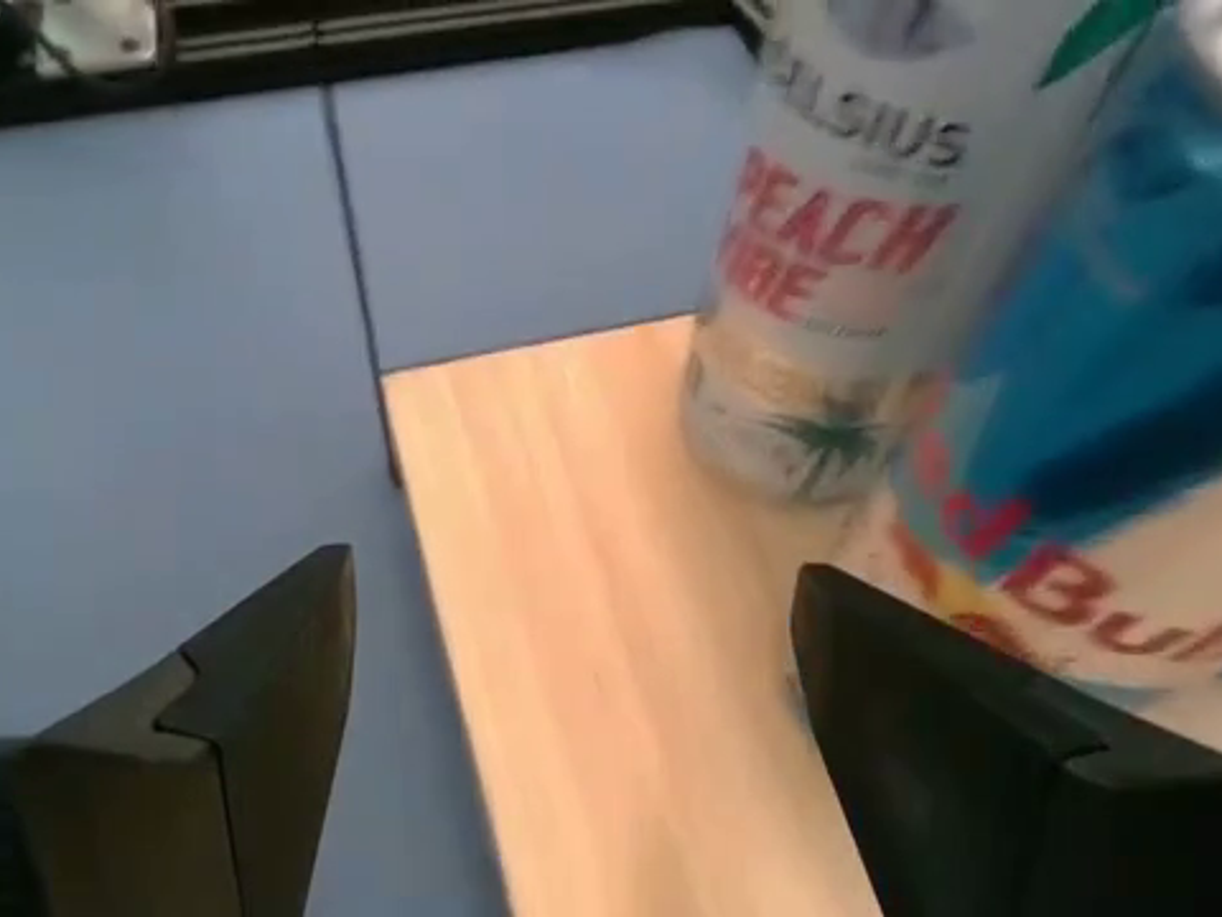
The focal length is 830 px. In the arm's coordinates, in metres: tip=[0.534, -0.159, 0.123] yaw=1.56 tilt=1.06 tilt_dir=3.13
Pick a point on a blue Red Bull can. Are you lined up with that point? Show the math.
Blue Red Bull can: at (1101, 411)
Where the gripper would land if lowered straight down: (560, 786)
Error right in the image ≈ 0.057 m
Error up in the image ≈ 0.009 m
Image right, in the arm's axes = (cos(yaw), sin(yaw)) = (cos(1.56), sin(1.56)) = (0.011, 1.000)
Image up, in the arm's axes = (-sin(yaw), cos(yaw)) = (-1.000, 0.011)
Move = error right * image right + error up * image up = 0.057 * (0.011, 1.000) + 0.009 * (-1.000, 0.011) = (-0.008, 0.057) m
Goal = tip + move = (0.534, -0.159) + (-0.008, 0.057) = (0.526, -0.102) m
Distance to move = sqrt((-0.008)^2 + 0.057^2) = 0.058 m
Lined up (within 0.02 m)? 0.058 >= 0.02, so no
